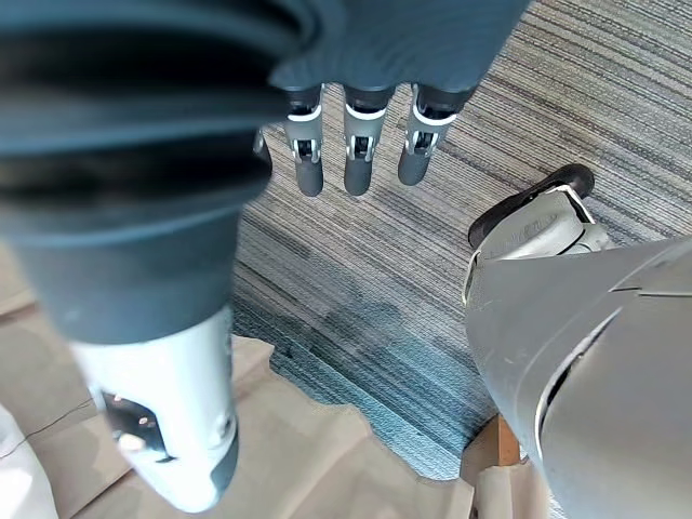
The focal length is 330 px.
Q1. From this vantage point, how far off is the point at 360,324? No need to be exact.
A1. 67 centimetres

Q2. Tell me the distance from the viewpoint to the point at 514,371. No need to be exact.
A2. 17 centimetres

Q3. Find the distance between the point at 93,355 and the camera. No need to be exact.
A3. 6 centimetres

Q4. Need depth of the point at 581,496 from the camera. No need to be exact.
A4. 12 centimetres

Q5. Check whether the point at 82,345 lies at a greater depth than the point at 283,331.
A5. no

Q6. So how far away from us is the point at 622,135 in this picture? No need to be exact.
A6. 46 centimetres

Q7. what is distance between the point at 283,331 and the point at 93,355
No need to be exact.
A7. 68 centimetres

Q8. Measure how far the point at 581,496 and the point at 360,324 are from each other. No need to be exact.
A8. 55 centimetres

